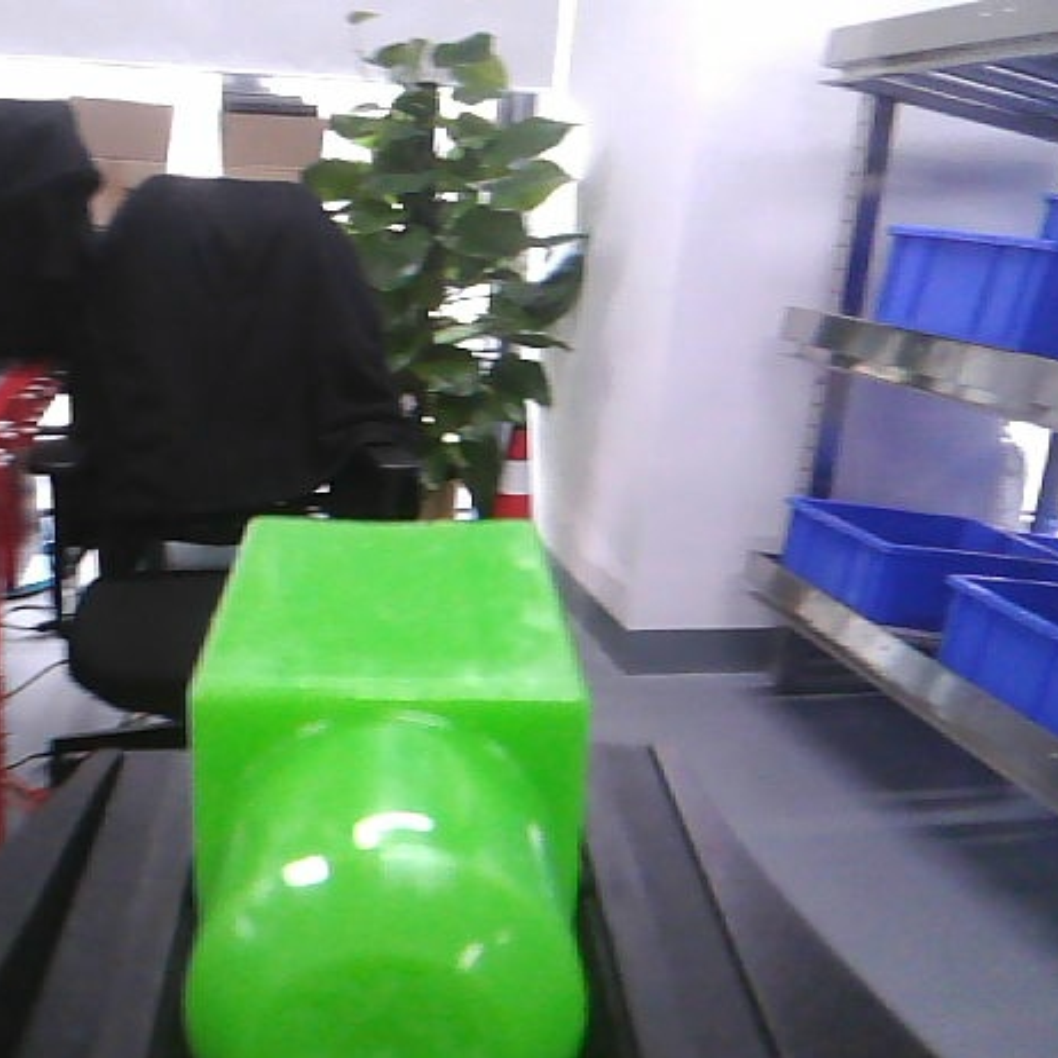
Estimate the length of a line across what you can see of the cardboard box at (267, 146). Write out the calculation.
Physical size ≈ 23.2 cm
Opposite edges: (223, 144), (319, 149)
Apparent size = √((319 - 223)² + (149 - 144)²) = 96 px
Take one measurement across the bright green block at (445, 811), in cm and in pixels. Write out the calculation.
Physical size ≈ 3.0 cm
Opposite edges: (196, 808), (580, 813)
Apparent size = √((580 - 196)² + (813 - 808)²) = 384 px
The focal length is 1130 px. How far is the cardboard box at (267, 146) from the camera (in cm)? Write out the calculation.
Depth = focal length · physical size / apparent size = 1130 · 23.2 / 96 = 273.1 cm
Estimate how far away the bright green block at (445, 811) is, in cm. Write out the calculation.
Depth = focal length · physical size / apparent size = 1130 · 3.0 / 384 = 8.8 cm
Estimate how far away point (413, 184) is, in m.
2.741
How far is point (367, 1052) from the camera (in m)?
0.075
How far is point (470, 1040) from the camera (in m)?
0.076
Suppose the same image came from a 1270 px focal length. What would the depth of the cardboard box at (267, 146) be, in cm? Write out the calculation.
Depth = focal length · physical size / apparent size = 1270 · 23.2 / 96 = 306.9 cm
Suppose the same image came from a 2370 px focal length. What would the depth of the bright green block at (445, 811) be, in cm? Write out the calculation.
Depth = focal length · physical size / apparent size = 2370 · 3.0 / 384 = 18.5 cm
